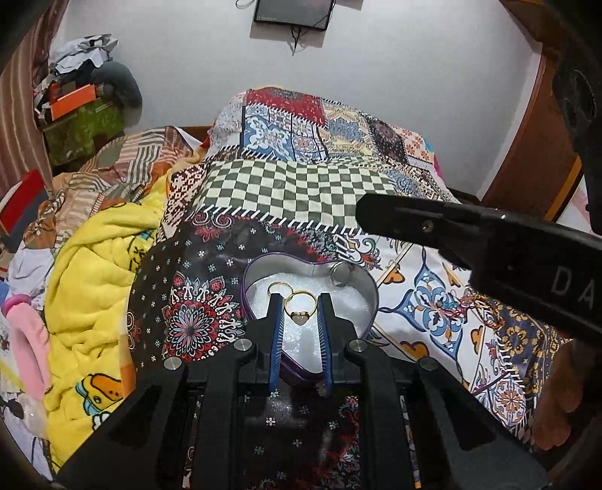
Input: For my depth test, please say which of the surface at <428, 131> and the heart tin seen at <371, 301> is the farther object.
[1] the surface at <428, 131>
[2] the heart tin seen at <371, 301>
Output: 1
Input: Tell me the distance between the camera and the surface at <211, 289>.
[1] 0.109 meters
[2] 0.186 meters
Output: 2
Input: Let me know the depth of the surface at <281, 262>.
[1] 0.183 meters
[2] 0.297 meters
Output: 1
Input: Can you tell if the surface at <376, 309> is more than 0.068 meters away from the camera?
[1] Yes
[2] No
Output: 1
